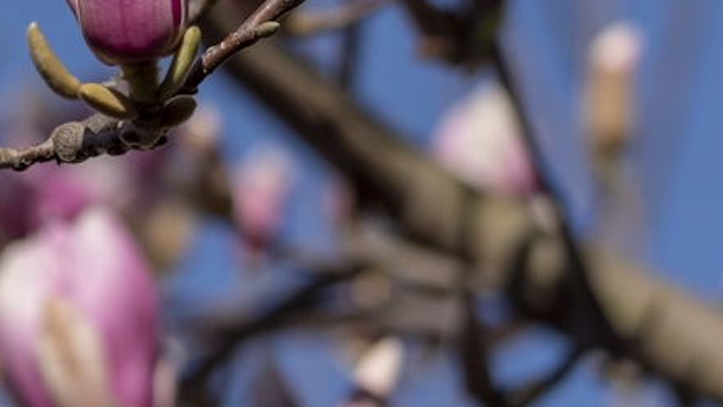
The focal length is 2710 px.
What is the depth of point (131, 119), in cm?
49.3
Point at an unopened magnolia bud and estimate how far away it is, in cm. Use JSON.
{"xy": [611, 91], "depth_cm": 89.6}
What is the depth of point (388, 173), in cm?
81.6
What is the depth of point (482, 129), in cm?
107.1
